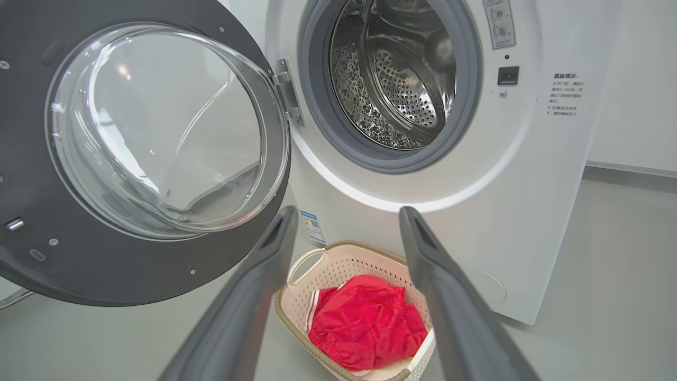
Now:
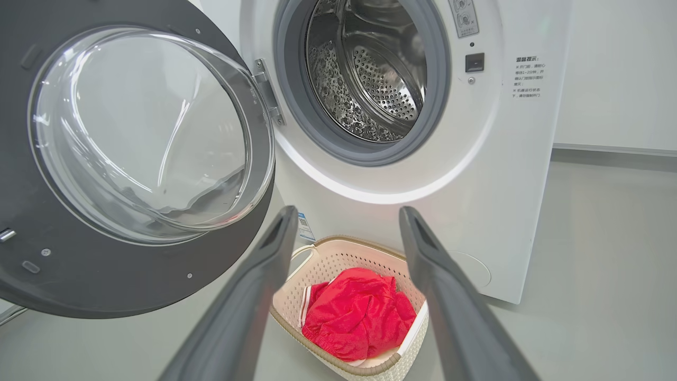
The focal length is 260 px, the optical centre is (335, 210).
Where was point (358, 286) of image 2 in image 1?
[368, 294]
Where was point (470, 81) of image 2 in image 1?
[502, 95]
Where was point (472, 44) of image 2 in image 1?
[506, 57]
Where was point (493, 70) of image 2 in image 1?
[527, 84]
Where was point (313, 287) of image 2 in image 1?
[321, 291]
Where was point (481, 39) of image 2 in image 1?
[516, 52]
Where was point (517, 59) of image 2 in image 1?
[555, 75]
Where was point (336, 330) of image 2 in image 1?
[343, 338]
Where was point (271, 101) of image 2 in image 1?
[291, 102]
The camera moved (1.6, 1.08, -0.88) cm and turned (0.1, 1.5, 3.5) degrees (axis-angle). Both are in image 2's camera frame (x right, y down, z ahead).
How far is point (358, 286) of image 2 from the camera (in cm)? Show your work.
Same point in image 1: (368, 294)
Lens distortion: small
Without the rotation = (368, 294) rotated by (-0.1, -1.5, -3.5) degrees = (366, 292)
Disparity in x = 366 − 358 = 8 px, too small to triangulate
Estimated depth ≈ 54.2 cm
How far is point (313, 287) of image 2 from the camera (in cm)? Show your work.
Same point in image 1: (321, 291)
Lens distortion: small
Without the rotation = (321, 291) rotated by (-0.1, -1.5, -3.5) degrees = (319, 293)
Disparity in x = 319 − 313 = 6 px, too small to triangulate
Estimated depth ≈ 59.6 cm
